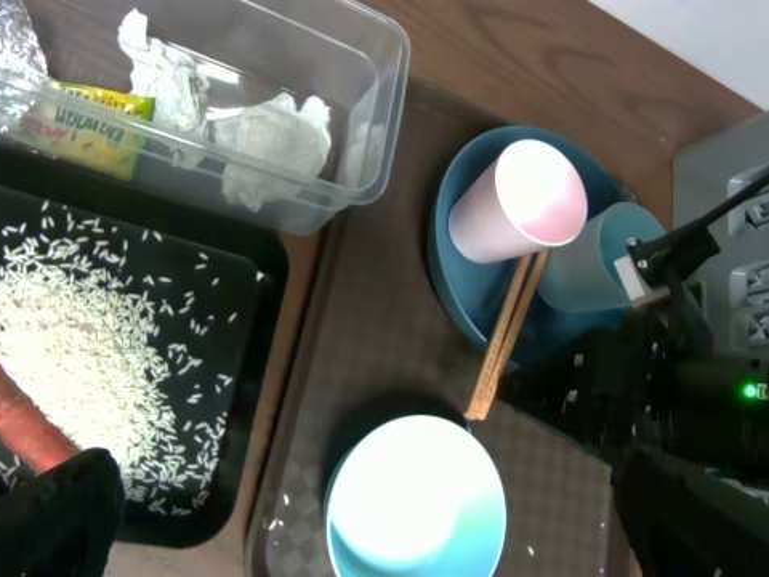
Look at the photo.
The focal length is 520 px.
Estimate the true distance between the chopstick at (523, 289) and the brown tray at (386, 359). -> 11.3 cm
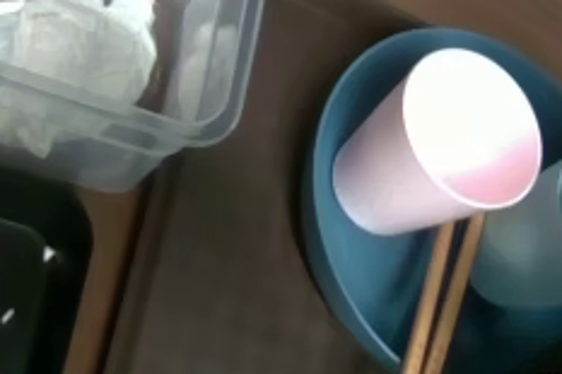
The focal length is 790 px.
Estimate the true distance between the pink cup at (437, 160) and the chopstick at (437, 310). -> 8.1 cm
